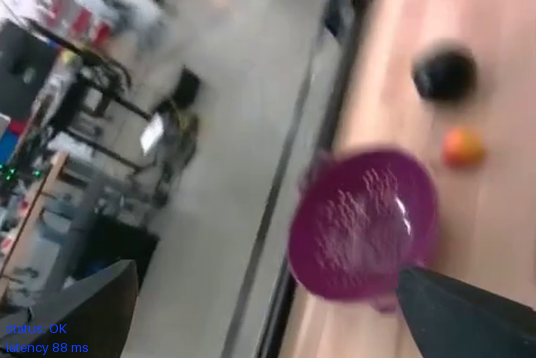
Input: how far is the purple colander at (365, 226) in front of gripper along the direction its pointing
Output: The purple colander at (365, 226): 25.2 centimetres.
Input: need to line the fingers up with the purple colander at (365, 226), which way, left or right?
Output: right
